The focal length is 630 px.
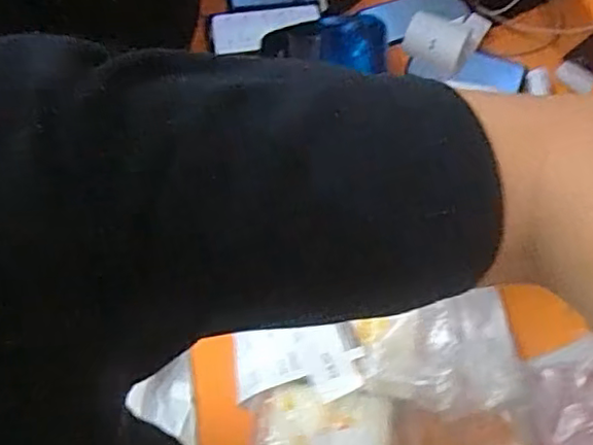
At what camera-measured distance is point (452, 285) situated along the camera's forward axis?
226 mm

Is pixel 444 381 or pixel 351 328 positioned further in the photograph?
pixel 351 328

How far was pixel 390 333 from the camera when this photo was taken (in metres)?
0.57

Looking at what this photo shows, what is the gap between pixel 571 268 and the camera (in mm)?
194

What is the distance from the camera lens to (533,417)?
0.64m

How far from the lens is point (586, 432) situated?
0.61 metres

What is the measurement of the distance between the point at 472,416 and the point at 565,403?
0.339 ft

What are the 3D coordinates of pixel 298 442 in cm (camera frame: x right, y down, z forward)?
(0.2, 19.3, 55.7)

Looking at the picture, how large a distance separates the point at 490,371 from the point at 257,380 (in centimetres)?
26.6

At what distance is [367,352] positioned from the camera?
1.885ft

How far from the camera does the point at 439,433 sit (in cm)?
69.4

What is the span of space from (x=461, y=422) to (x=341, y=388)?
202 mm

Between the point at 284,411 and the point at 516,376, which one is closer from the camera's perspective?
the point at 284,411

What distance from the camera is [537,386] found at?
64.4 cm

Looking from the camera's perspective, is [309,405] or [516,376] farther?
[516,376]

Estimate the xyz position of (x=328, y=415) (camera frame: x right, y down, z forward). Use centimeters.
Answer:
(2.9, 17.2, 56.5)

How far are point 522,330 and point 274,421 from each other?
474 mm

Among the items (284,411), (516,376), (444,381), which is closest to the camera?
(444,381)

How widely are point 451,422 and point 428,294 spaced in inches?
20.51

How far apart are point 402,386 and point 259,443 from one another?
0.446 ft

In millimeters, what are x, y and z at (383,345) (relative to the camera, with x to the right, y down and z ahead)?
(79, 112, 571)

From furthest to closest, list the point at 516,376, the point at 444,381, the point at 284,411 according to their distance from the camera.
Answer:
the point at 516,376
the point at 284,411
the point at 444,381

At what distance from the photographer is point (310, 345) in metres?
0.57
